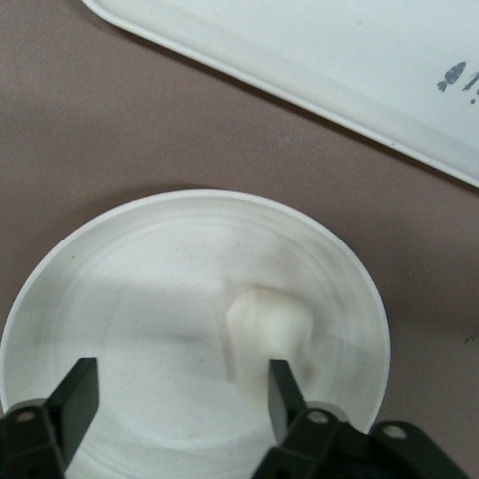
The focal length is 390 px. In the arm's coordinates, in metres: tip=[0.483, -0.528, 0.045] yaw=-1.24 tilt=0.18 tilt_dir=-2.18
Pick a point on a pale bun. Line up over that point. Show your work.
Pale bun: pixel (265, 326)
Where the gripper would land: (178, 337)
Error right in the picture ≈ 0.046 m
Error up in the picture ≈ 0.008 m
Picture right, in the arm's axes = (cos(yaw), sin(yaw)) = (cos(-1.24), sin(-1.24)) = (0.325, -0.946)
Picture up, in the arm's axes = (-sin(yaw), cos(yaw)) = (0.946, 0.325)
Move = error right * picture right + error up * picture up = 0.046 * (0.325, -0.946) + 0.008 * (0.946, 0.325) = (0.023, -0.041) m
Goal = tip + move = (0.483, -0.528) + (0.023, -0.041) = (0.506, -0.569) m
Distance to move = sqrt(0.023^2 + (-0.041)^2) = 0.047 m
Already lined up (within 0.02 m)? 0.047 >= 0.02, so no
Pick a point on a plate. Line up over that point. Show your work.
Plate: pixel (144, 289)
Where the gripper would land: (178, 337)
Error right in the picture ≈ -0.016 m
Error up in the picture ≈ 0.030 m
Picture right, in the arm's axes = (cos(yaw), sin(yaw)) = (cos(-1.24), sin(-1.24)) = (0.325, -0.946)
Picture up, in the arm's axes = (-sin(yaw), cos(yaw)) = (0.946, 0.325)
Move = error right * picture right + error up * picture up = -0.016 * (0.325, -0.946) + 0.030 * (0.946, 0.325) = (0.023, 0.025) m
Goal = tip + move = (0.483, -0.528) + (0.023, 0.025) = (0.506, -0.503) m
Distance to move = sqrt(0.023^2 + 0.025^2) = 0.034 m
Already lined up (within 0.02 m)? 0.034 >= 0.02, so no
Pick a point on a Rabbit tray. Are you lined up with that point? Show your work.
Rabbit tray: pixel (363, 71)
Where the gripper would land: (178, 337)
Error right in the picture ≈ 0.093 m
Error up in the picture ≈ 0.134 m
Picture right, in the arm's axes = (cos(yaw), sin(yaw)) = (cos(-1.24), sin(-1.24)) = (0.325, -0.946)
Picture up, in the arm's axes = (-sin(yaw), cos(yaw)) = (0.946, 0.325)
Move = error right * picture right + error up * picture up = 0.093 * (0.325, -0.946) + 0.134 * (0.946, 0.325) = (0.157, -0.044) m
Goal = tip + move = (0.483, -0.528) + (0.157, -0.044) = (0.640, -0.572) m
Distance to move = sqrt(0.157^2 + (-0.044)^2) = 0.163 m
Lined up (within 0.02 m)? 0.163 >= 0.02, so no
